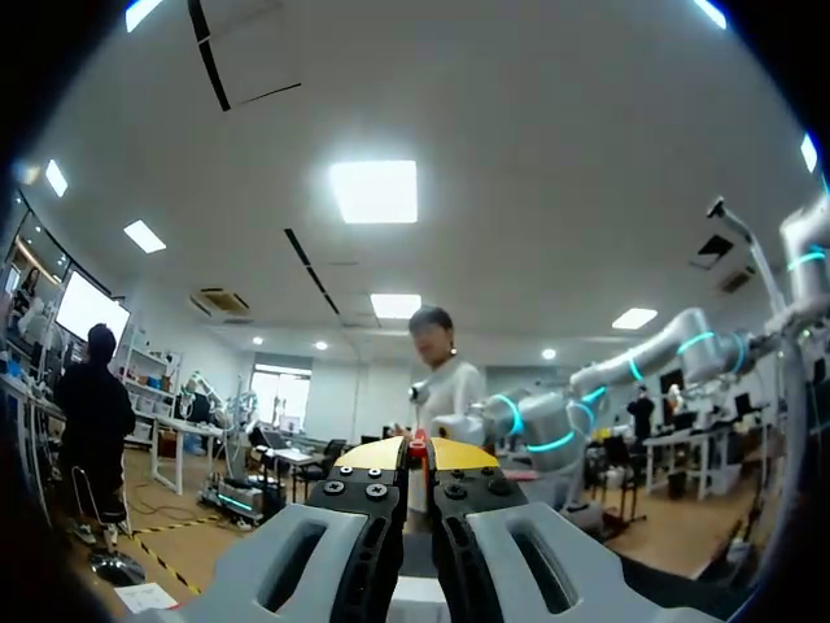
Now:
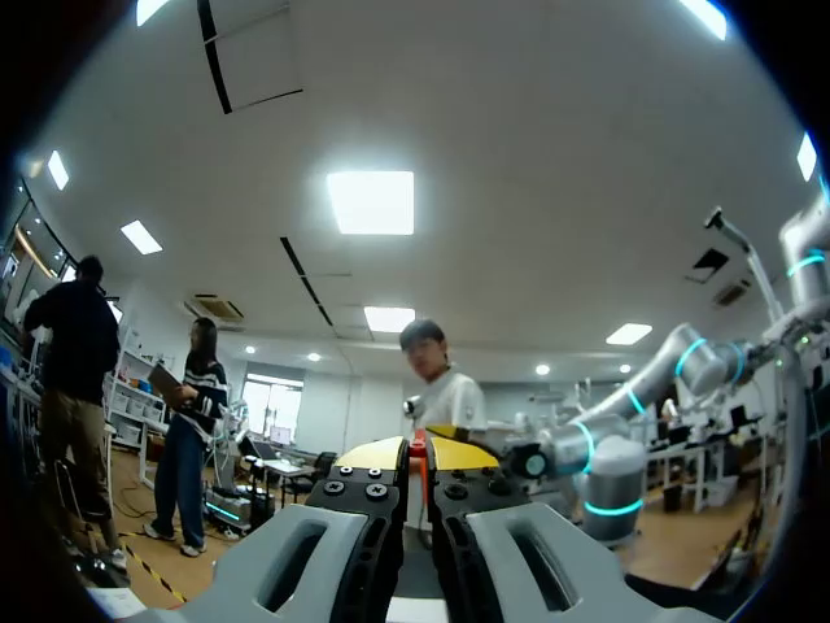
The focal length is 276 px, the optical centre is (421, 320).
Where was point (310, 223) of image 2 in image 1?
[313, 216]
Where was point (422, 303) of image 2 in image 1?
[428, 290]
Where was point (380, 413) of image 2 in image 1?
[388, 398]
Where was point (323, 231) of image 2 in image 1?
[327, 223]
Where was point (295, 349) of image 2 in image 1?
[302, 339]
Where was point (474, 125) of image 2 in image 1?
[474, 112]
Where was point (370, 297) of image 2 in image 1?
[376, 285]
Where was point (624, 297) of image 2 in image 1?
[629, 282]
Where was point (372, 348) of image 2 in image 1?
[379, 335]
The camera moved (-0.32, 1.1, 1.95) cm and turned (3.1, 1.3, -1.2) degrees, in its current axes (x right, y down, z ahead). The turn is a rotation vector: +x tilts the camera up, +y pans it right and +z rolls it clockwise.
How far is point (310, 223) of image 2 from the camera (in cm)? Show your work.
Same point in image 1: (313, 216)
Lens distortion: too large to triangulate
Estimated depth ≈ 201.3 cm
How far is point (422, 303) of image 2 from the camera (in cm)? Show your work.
Same point in image 1: (428, 290)
Lens distortion: small
Corrected for the turn = (428, 290) rotated by (-3.1, -1.3, 1.2) degrees = (422, 305)
Parallax in y = 305 - 303 = 2 px, too small to triangulate
Estimated depth ≈ 309.2 cm
